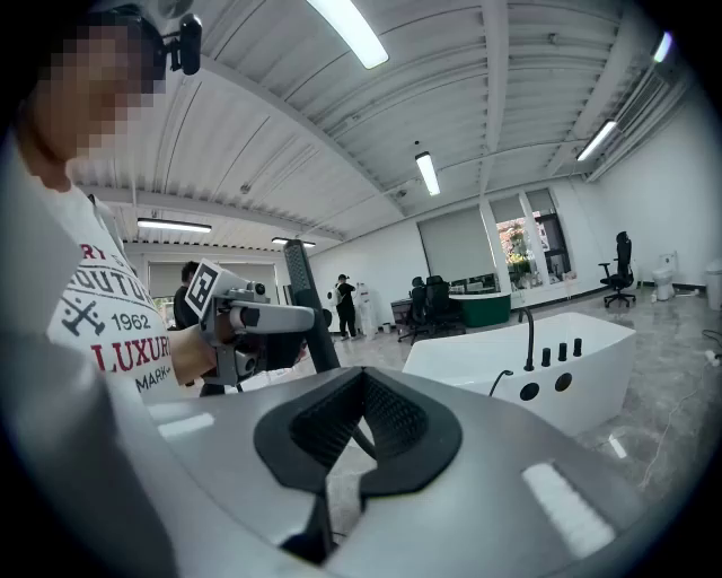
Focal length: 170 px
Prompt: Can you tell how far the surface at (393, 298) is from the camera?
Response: About 4.295 meters.

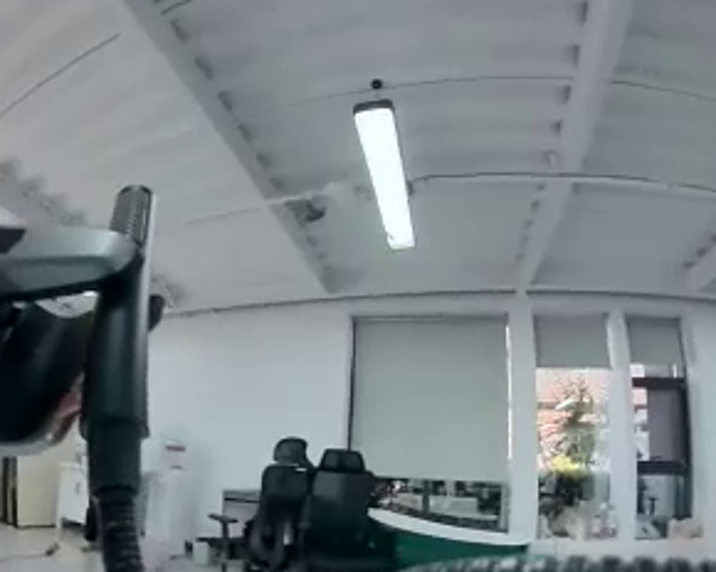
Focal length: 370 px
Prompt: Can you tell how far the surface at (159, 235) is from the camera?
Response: About 3.119 meters.

